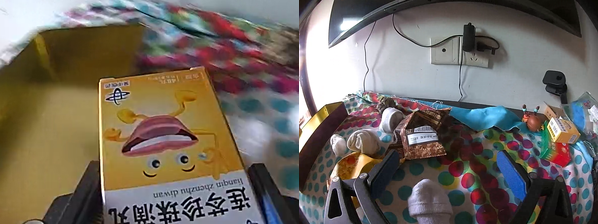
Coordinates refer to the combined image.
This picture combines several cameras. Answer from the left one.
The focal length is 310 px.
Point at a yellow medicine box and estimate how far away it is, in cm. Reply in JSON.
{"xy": [171, 165], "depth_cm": 10.4}
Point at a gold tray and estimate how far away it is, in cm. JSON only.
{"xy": [0, 140], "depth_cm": 27.7}
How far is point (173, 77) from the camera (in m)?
0.137
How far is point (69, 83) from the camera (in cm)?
36.2
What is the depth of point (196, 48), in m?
0.416
